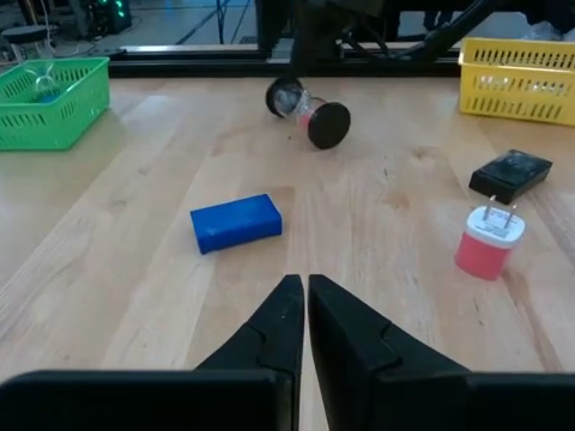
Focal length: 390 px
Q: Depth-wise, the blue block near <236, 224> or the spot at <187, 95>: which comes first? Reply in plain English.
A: It's the blue block near <236, 224>.
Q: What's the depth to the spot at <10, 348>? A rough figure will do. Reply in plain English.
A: I'd say 212 mm.
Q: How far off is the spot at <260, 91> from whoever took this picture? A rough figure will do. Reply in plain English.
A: Looks like 517 mm.
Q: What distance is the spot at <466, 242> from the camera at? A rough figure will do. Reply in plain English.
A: About 250 mm from the camera.
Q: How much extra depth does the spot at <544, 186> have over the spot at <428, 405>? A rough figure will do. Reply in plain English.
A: Just about 290 mm.
